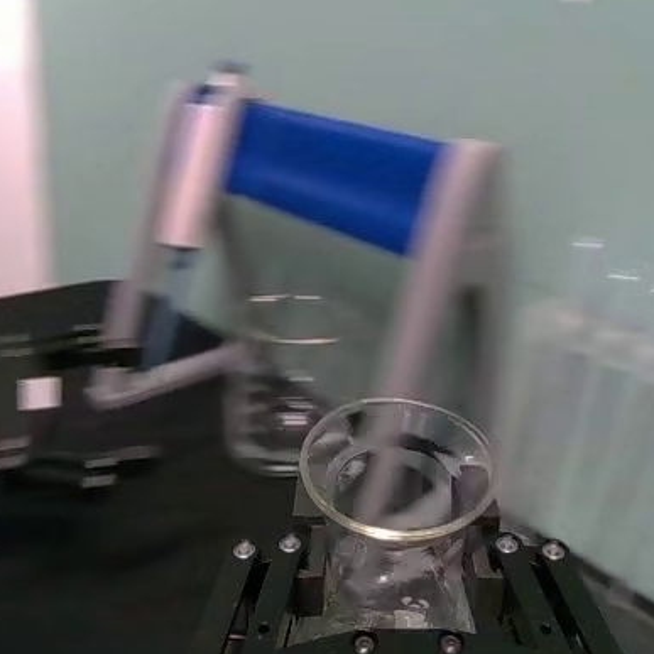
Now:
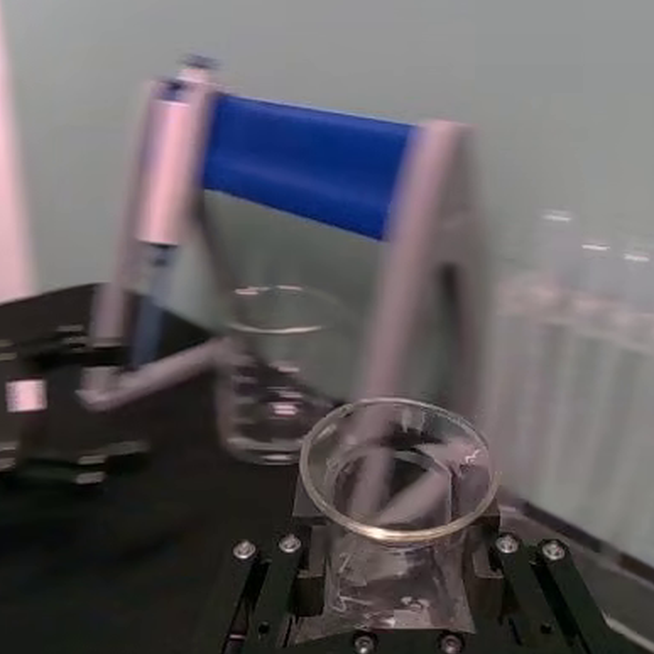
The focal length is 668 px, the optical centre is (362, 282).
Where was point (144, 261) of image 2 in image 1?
[163, 262]
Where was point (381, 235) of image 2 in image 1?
[404, 251]
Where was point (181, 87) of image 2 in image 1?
[210, 91]
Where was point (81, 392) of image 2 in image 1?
[91, 391]
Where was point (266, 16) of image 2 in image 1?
[299, 24]
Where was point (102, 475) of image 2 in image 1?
[109, 478]
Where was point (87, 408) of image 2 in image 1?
[95, 406]
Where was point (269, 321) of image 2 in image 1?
[284, 331]
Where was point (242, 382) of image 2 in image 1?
[253, 391]
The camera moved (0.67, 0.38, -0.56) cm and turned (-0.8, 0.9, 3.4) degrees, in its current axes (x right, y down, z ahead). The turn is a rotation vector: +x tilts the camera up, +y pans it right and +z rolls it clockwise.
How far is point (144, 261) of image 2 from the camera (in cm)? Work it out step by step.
In image 1: (163, 262)
Lens distortion: small
Corrected for the turn = (163, 262) rotated by (0.8, -0.9, -3.4) degrees = (150, 265)
Parallax in x = 150 − 144 = 6 px, too small to triangulate
Depth by eye ≈ 54.0 cm
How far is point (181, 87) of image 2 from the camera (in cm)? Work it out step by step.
In image 1: (210, 91)
Lens distortion: small
Corrected for the turn = (210, 91) rotated by (0.8, -0.9, -3.4) degrees = (187, 90)
Parallax in x = 187 − 181 = 6 px, too small to triangulate
Depth by eye ≈ 47.5 cm
